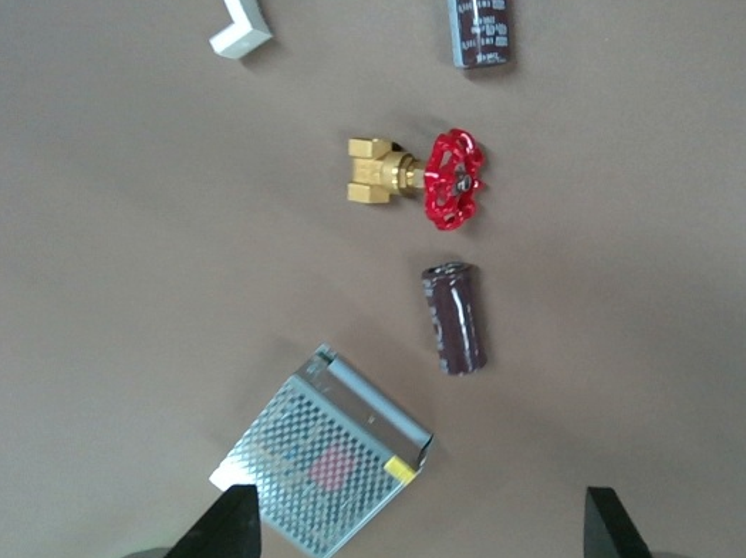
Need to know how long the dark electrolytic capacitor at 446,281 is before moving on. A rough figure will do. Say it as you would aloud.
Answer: seven centimetres
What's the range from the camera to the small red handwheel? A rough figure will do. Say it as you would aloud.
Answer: twenty-eight centimetres
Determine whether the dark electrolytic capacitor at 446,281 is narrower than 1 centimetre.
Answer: no
